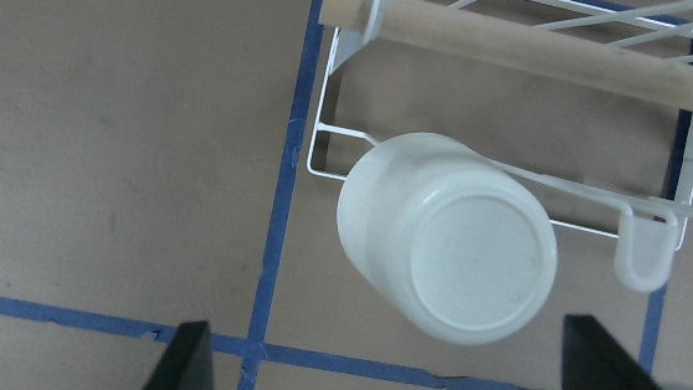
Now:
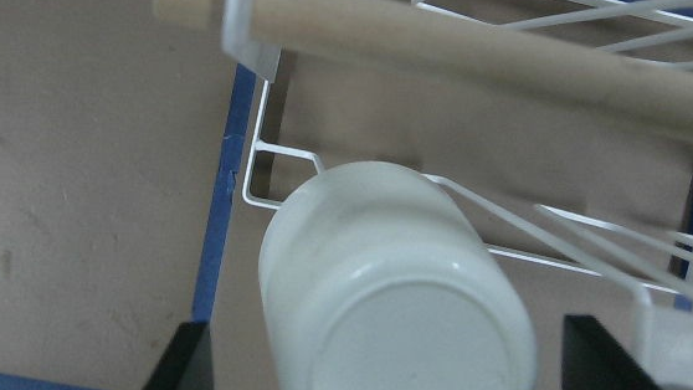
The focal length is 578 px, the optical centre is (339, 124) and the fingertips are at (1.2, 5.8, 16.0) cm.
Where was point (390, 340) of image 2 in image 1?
[460, 235]
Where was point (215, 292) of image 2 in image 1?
[282, 247]
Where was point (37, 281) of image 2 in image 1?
[136, 238]
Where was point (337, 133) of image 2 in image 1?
[380, 117]
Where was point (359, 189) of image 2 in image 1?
[424, 146]
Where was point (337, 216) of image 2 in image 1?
[413, 162]
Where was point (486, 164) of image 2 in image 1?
[502, 141]
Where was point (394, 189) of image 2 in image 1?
[448, 146]
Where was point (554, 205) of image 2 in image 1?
[557, 175]
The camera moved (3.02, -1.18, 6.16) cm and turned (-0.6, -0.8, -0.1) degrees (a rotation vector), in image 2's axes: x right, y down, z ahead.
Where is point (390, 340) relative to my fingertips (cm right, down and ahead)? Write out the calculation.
Match in image 1: (460, 235)
Lens distortion: small
With the camera's turn undone = (460, 235) rotated by (0.6, 0.8, 0.1) degrees = (468, 229)
Shift in y = 229 - 340 = -111 px
Pixels from centre = 229 - 124 = 105 px
Depth = (focal length * move down - pixels from centre * move ahead) / shift = (578 * (-1.18) - 105 * 6.16) / (-111) = (-682.04 - 646.8) / (-111) = -1328.84 / (-111) = 12.0 cm
Right of the camera = (x - centre x) * depth / focal length = (390 - 339) * 12.0 / 578 = 1.1 cm
Down from the camera = (y - centre y) * depth / focal length = (340 - 124) * 12.0 / 578 = 4.5 cm
From the fingertips = (right, down, depth) - fingertips = (1.1, 4.5, 12.0) - (1.2, 5.8, 16.0) = (-0.1, -1.3, -4.0) cm
If I closed now, would that point be between the fingertips? maybe
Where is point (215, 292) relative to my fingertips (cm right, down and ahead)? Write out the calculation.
Match in image 1: (282, 247)
Lens distortion: small
With the camera's turn undone = (282, 247) rotated by (0.6, 0.8, 0.1) degrees = (290, 240)
Shift in x = 290 - 215 = 75 px
Pixels from centre = 290 - 339 = -49 px
Depth = (focal length * move right - pixels from centre * move ahead) / shift = (578 * 3.02 - (-49) * 6.16) / 75 = (1745.56 - (-301.84)) / 75 = 2047.4 / 75 = 27.3 cm
Right of the camera = (x - centre x) * depth / focal length = (215 - 339) * 27.3 / 578 = -5.9 cm
Down from the camera = (y - centre y) * depth / focal length = (292 - 124) * 27.3 / 578 = 7.9 cm
From the fingertips = (right, down, depth) - fingertips = (-5.9, 7.9, 27.3) - (1.2, 5.8, 16.0) = (-7.1, 2.1, 11.3) cm
If I closed now, would that point be between the fingertips? no
